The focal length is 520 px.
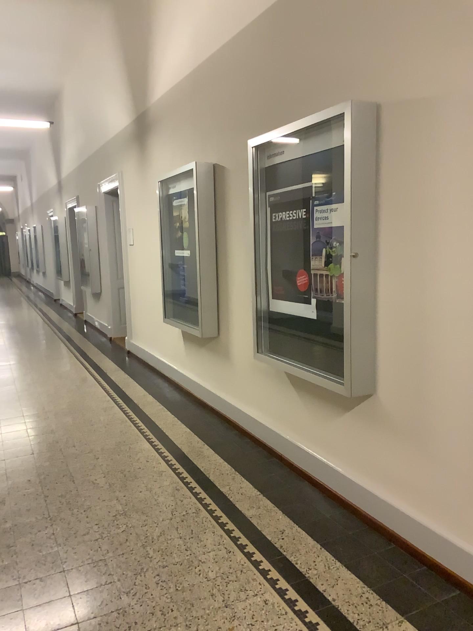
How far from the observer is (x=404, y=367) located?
2.57 meters

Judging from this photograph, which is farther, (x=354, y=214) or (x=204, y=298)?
(x=204, y=298)

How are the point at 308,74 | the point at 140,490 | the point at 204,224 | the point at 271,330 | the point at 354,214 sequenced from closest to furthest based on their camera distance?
the point at 354,214
the point at 308,74
the point at 140,490
the point at 271,330
the point at 204,224

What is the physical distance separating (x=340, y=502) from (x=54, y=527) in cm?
162

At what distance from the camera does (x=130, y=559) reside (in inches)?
101

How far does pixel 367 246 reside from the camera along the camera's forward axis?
2.64 metres

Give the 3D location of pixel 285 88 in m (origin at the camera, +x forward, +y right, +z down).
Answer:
(3.29, 0.32, -1.38)

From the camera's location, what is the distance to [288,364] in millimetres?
3441

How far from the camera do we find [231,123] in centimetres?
403

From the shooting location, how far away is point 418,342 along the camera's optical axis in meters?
2.46

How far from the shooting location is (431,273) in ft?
7.73

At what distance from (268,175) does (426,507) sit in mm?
2158

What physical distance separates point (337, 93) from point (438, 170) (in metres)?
0.87

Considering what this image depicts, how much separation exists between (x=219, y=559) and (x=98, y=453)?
1635 mm

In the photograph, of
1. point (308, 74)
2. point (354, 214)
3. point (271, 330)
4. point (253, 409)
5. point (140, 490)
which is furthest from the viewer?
point (253, 409)

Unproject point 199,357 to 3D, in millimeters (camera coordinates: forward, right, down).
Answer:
(4945, -339, 461)

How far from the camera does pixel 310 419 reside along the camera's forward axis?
11.0 ft

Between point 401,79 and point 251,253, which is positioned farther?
point 251,253

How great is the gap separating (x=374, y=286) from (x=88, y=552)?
6.50ft

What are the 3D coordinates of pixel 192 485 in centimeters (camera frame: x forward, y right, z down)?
(337, -28, 114)

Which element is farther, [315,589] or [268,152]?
[268,152]

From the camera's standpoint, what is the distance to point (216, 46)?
4.19m

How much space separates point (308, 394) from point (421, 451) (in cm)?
99
